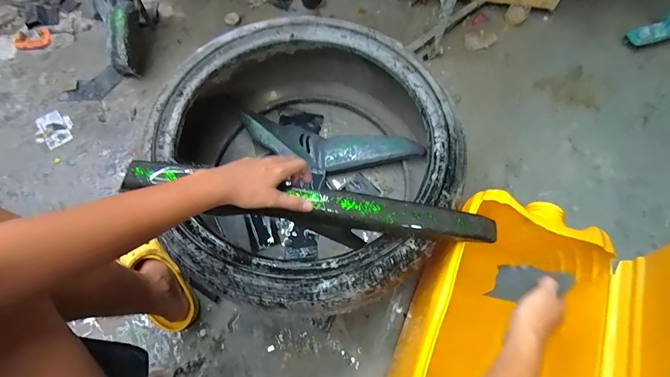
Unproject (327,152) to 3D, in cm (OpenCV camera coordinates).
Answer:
(-1.8, -8.8, 79.8)

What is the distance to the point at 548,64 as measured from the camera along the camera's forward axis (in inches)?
37.51

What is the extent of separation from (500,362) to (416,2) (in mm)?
1035

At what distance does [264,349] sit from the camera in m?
0.66

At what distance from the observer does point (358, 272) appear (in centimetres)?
48.7

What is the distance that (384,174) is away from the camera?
799mm

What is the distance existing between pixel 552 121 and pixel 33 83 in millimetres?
1382

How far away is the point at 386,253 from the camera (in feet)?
1.64

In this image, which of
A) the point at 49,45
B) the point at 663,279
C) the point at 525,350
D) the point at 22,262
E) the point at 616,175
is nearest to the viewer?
the point at 22,262

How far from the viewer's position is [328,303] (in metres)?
0.49

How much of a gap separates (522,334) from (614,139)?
756 millimetres

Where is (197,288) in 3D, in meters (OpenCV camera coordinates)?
(-0.279, 0.203, 0.663)

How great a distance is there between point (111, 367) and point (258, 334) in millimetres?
299

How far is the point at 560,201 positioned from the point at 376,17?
0.75 metres

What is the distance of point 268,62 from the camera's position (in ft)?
2.58

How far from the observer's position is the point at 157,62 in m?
0.93

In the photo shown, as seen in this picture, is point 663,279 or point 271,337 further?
point 271,337

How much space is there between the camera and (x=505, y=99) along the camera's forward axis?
0.91 m

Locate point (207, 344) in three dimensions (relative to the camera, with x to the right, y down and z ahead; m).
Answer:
(-0.254, 0.311, 0.650)

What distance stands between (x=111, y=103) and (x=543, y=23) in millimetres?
1271

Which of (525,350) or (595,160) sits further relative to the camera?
(595,160)

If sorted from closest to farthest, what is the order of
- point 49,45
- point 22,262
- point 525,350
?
point 22,262 → point 525,350 → point 49,45

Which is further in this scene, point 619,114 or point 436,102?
point 619,114
